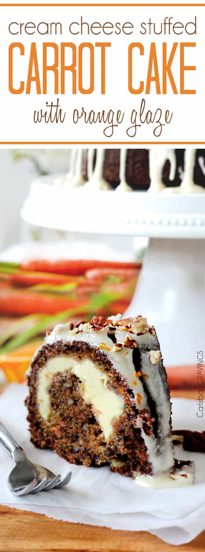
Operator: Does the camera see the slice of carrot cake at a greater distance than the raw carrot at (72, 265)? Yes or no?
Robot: No.
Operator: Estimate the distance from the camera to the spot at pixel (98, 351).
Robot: 55.0 cm.
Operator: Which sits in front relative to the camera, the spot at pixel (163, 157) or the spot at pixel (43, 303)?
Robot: The spot at pixel (163, 157).
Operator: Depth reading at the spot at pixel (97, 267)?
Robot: 98.6 cm.
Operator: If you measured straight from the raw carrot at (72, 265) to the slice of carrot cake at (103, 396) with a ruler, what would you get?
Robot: 43.4 cm.
